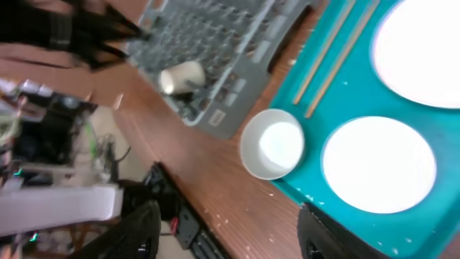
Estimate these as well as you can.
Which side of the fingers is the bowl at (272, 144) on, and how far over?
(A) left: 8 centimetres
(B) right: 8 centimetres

B

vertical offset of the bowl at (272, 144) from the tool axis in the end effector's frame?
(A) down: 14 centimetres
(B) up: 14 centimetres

A

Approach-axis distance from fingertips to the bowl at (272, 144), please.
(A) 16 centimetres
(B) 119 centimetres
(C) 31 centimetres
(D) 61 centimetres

C

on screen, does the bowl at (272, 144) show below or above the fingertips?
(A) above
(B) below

A

